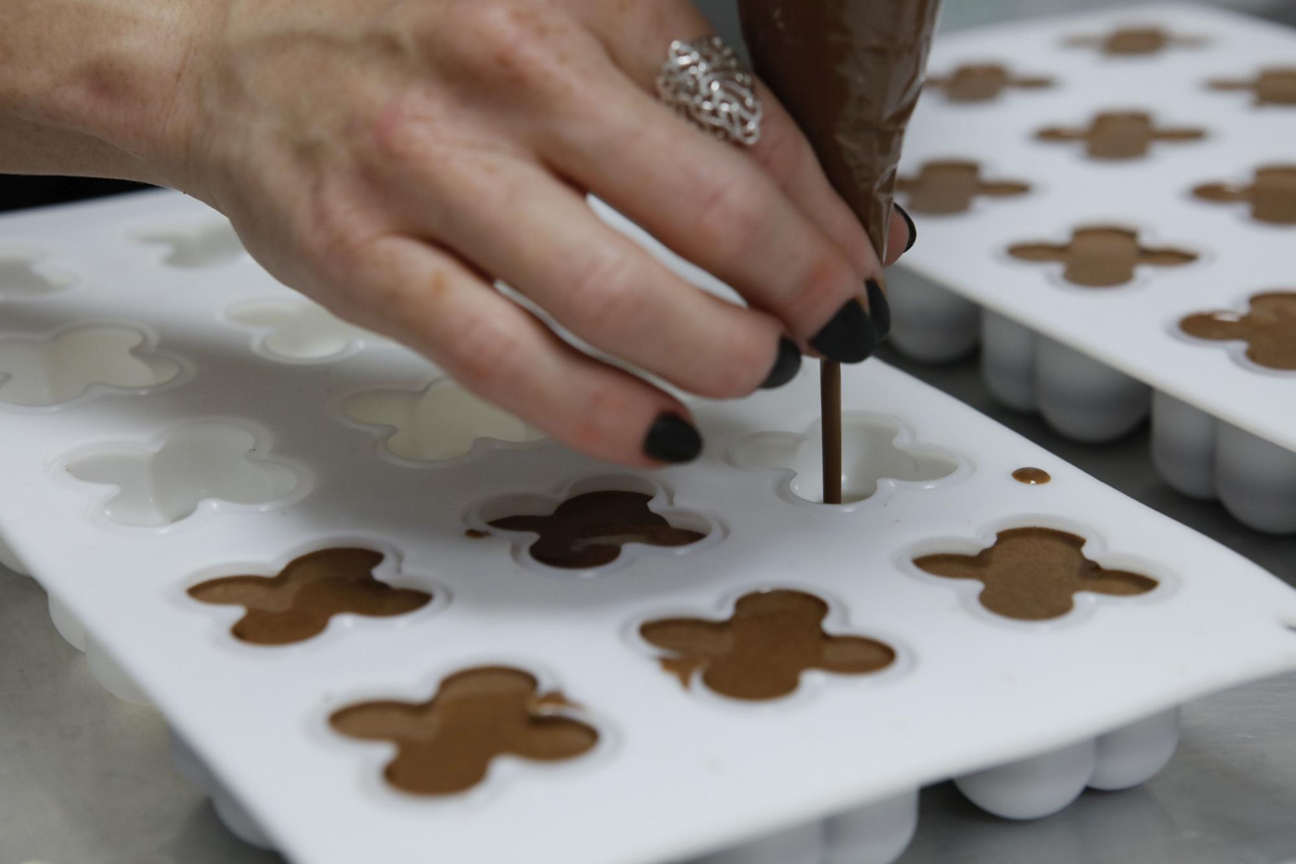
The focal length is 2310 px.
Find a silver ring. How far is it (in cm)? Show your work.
Location: (711, 90)
Endpoints: (670, 43), (759, 139)
Apparent size = √((759 - 670)² + (139 - 43)²) = 131 px
Actual size ≈ 2.3 cm
Depth = focal length × actual size / apparent size = 2310 × 2.3 / 131 = 40.6 cm
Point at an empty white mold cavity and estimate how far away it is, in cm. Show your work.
Location: (185, 475)
Endpoints: (71, 475), (299, 470)
Apparent size = √((299 - 71)² + (475 - 470)²) = 228 px
Actual size ≈ 4.7 cm
Depth = focal length × actual size / apparent size = 2310 × 4.7 / 228 = 47.6 cm
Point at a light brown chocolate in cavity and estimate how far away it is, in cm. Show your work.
Location: (469, 729)
Endpoints: (339, 732), (591, 726)
Apparent size = √((591 - 339)² + (732 - 726)²) = 252 px
Actual size ≈ 4.1 cm
Depth = focal length × actual size / apparent size = 2310 × 4.1 / 252 = 37.6 cm
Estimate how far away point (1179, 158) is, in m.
0.606
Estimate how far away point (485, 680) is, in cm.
38.6
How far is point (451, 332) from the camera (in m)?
0.391
